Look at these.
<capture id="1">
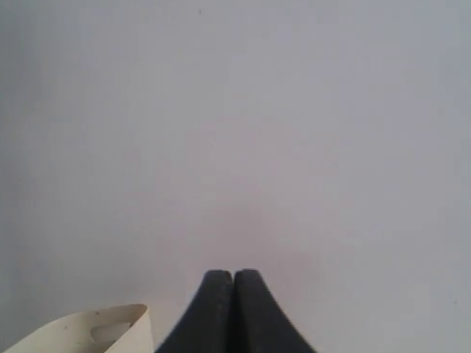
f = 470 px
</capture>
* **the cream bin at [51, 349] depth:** 0.711 metres
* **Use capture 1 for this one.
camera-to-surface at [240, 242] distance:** 0.663 metres
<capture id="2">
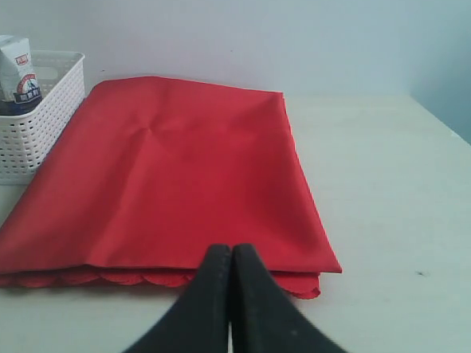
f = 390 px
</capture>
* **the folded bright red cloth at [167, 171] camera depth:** 0.448 metres
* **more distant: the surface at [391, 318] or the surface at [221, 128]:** the surface at [221, 128]
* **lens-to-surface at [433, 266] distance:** 0.370 metres
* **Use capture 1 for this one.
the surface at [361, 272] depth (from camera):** 0.629 metres
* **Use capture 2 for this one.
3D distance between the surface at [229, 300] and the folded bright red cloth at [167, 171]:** 0.358 metres
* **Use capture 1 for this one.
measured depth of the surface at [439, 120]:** 0.580 metres
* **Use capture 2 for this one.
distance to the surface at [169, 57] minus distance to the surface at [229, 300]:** 0.526 metres
